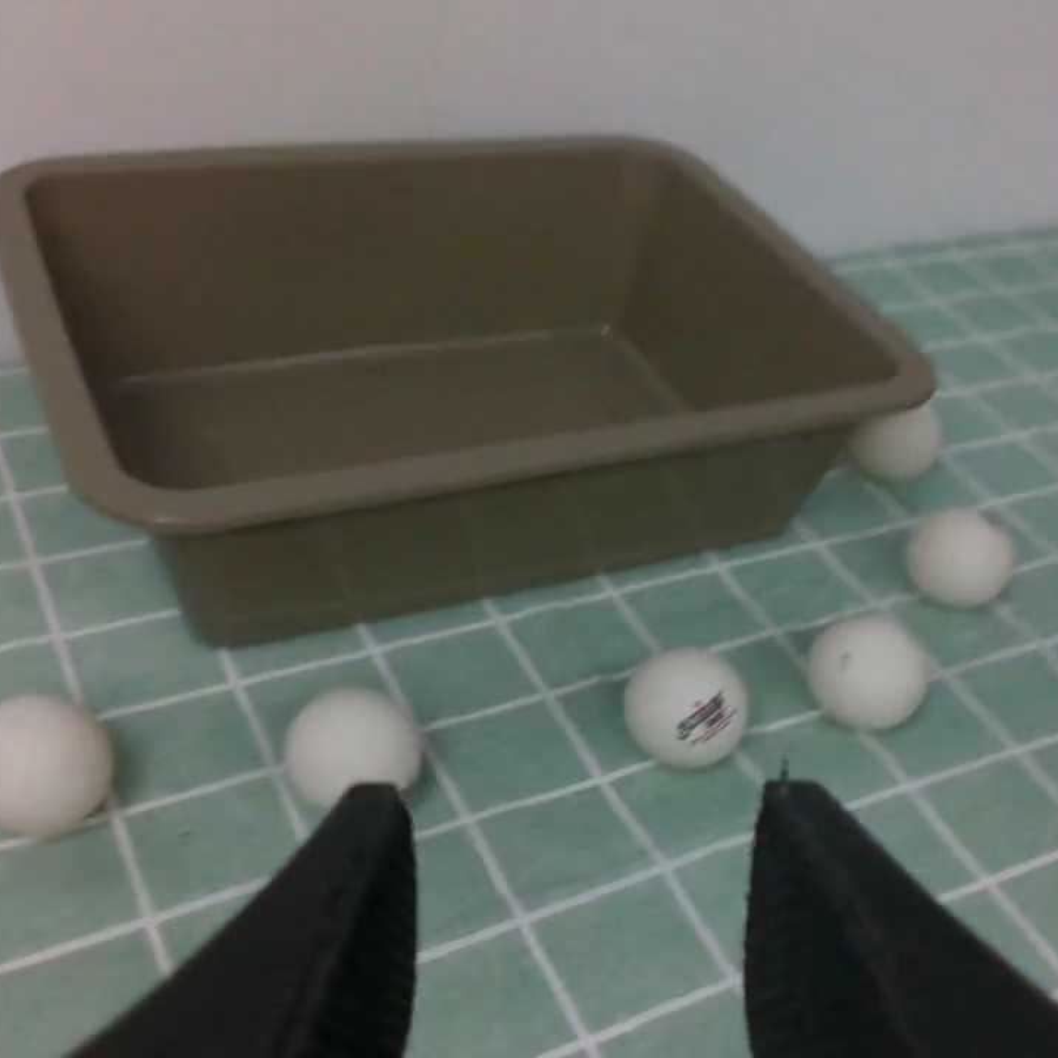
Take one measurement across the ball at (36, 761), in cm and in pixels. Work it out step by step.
Real size ~ 3.9 cm
Edge pixels: (36, 697), (36, 836)
Apparent size = 836 - 697 = 139 px
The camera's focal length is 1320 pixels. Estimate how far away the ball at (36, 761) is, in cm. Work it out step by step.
Distance = focal length * real size / apparent size = 1320 * 3.9 / 139 = 37.0 cm
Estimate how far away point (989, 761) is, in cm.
46.0
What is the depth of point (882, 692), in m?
0.438
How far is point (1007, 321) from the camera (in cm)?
72.6
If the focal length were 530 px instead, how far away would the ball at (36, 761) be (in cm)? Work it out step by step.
Distance = focal length * real size / apparent size = 530 * 3.9 / 139 = 14.9 cm
